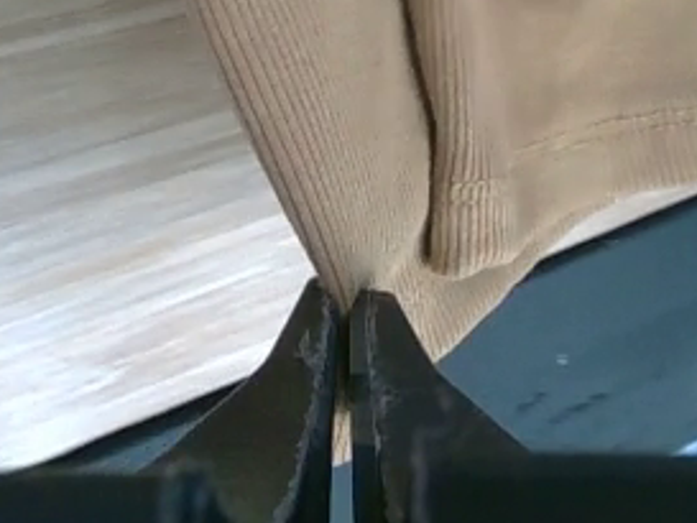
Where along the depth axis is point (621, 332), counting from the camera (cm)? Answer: 30.8 centimeters.
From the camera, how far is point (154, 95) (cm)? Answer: 19.3 centimeters.
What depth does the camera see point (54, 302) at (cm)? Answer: 20.7 centimeters.
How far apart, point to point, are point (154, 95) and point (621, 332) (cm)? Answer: 17.6 centimeters.
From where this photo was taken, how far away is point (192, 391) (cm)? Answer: 23.8 centimeters.
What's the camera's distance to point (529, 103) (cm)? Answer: 19.8 centimeters.
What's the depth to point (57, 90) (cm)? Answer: 18.3 centimeters.
